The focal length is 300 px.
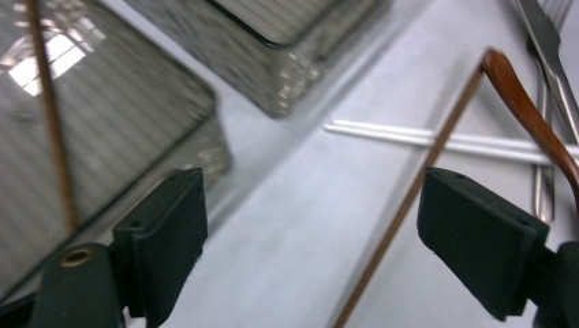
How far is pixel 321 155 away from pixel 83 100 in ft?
0.560

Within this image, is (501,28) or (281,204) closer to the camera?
(281,204)

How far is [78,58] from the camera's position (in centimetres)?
21.6

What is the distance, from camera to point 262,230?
187 millimetres

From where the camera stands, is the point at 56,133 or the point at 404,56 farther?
the point at 404,56

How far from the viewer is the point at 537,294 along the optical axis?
6.3 centimetres

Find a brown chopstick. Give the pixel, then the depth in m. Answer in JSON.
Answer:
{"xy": [53, 123], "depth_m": 0.200}

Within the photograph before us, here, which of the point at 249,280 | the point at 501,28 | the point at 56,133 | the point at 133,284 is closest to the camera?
the point at 133,284

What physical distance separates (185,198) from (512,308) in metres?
0.085

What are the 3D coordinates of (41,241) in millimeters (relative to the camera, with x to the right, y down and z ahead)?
(-148, 46, 175)

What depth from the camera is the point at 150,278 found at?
0.211 feet

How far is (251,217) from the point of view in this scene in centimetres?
18.9

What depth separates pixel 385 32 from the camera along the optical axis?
24.0cm

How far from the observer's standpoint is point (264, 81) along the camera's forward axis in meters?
0.172

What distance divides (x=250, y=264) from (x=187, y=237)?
0.105 meters

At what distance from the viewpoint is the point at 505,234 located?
66mm

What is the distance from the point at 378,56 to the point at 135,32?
17.1cm

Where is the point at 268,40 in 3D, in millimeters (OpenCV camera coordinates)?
(-10, -58, 140)
